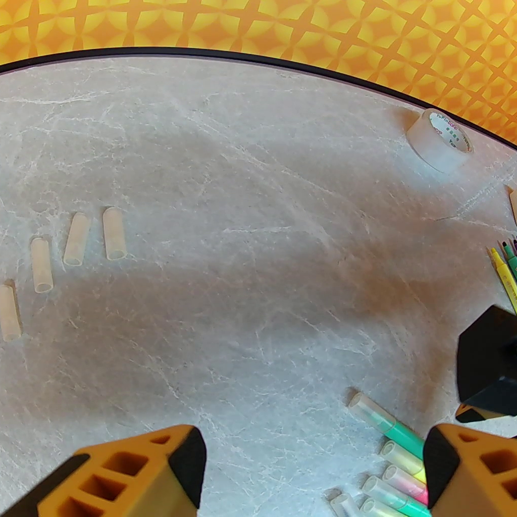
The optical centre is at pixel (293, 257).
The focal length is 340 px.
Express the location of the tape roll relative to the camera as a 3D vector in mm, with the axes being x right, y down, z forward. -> (170, -167, 387)
